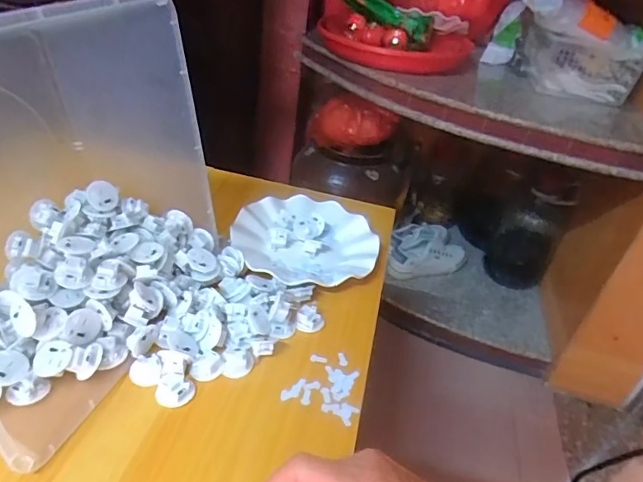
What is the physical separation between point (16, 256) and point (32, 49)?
0.201 m

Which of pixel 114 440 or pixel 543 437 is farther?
pixel 543 437

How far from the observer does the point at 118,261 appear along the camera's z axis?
466 mm

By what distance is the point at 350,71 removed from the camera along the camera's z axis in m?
1.069

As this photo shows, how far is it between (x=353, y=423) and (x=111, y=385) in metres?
0.218

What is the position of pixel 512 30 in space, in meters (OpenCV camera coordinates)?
(0.418, -0.464, 1.079)

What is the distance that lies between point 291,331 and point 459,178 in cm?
105.2

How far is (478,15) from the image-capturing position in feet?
3.575

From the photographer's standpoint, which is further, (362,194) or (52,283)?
(362,194)

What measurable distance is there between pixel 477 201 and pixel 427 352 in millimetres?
513

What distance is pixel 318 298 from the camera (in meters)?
0.557

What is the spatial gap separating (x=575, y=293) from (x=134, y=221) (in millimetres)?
1101

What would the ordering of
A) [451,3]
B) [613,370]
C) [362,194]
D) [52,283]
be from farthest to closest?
[362,194] > [451,3] > [613,370] > [52,283]

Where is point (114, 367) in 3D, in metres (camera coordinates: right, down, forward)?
(-0.187, 0.114, 0.430)

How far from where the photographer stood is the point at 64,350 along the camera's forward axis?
41.2cm

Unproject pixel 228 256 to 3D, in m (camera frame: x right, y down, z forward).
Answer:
(-0.107, 0.017, 0.551)

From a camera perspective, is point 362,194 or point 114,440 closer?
point 114,440

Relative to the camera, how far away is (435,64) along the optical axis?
1.015 m

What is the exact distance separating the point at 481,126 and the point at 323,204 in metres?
0.404

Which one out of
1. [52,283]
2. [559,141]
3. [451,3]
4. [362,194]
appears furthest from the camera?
[362,194]

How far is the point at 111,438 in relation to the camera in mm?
385

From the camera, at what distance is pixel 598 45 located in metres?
0.936

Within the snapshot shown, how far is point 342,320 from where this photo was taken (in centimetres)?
53.8
